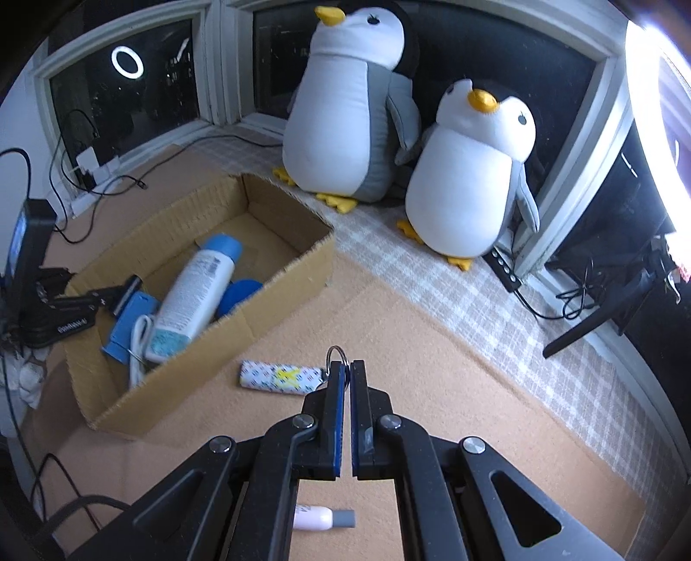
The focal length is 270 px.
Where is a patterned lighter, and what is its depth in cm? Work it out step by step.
Pixel: (281, 376)
Edge pixels: (281, 393), (284, 364)
Span in pixels = √((284 - 281)² + (393 - 364)²) = 29 px
Real span ≈ 2.3 cm
Distance from the camera = focal length · real span / span in pixels = 270 · 2.3 / 29 = 21.4 cm
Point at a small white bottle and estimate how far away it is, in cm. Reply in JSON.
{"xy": [324, 518], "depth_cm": 13.8}
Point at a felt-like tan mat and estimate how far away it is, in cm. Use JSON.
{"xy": [432, 345], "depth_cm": 23.9}
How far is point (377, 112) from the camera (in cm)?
24.5
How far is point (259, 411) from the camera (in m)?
0.193
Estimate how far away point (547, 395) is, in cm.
21.7
